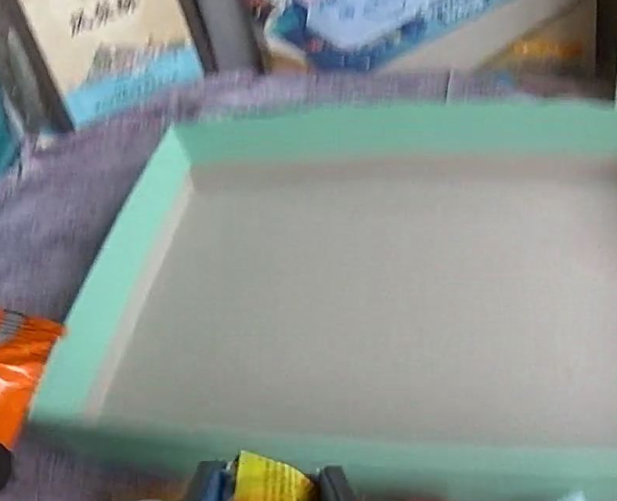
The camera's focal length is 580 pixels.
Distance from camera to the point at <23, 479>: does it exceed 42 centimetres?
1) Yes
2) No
2) No
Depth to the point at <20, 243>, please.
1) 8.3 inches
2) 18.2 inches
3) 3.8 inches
2) 18.2 inches
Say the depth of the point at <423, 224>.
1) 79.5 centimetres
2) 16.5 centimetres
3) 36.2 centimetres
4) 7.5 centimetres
3) 36.2 centimetres
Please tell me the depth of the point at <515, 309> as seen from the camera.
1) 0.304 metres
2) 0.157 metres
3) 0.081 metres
1) 0.304 metres
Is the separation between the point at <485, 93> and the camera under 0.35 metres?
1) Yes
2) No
2) No
